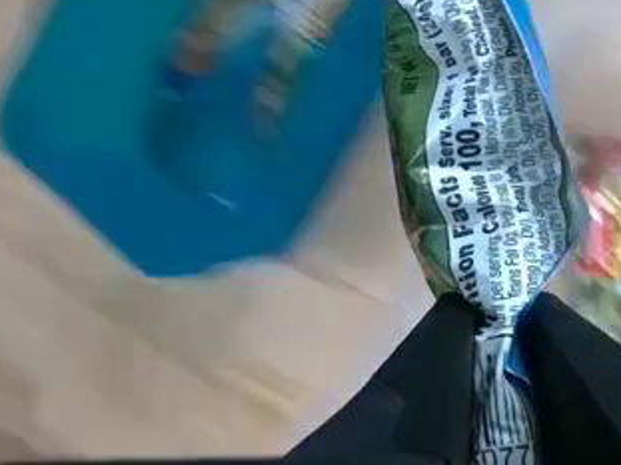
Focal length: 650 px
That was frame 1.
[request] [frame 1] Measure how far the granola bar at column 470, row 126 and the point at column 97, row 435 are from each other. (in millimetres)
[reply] 303
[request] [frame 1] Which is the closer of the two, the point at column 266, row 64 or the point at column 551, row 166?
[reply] point at column 551, row 166
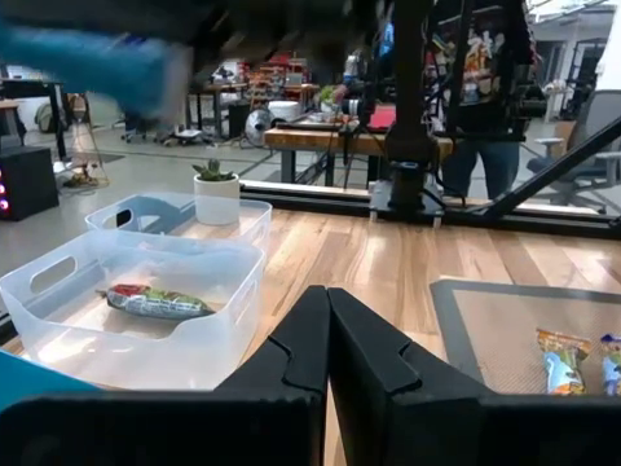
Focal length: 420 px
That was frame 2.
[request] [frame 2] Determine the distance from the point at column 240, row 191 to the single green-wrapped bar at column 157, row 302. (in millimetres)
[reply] 435
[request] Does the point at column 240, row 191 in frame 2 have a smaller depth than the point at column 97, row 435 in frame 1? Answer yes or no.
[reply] no
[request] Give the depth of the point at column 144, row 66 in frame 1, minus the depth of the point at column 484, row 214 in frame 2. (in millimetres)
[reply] -410
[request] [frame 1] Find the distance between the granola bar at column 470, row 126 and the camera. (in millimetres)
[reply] 93
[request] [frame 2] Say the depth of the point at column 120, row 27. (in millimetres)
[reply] 193
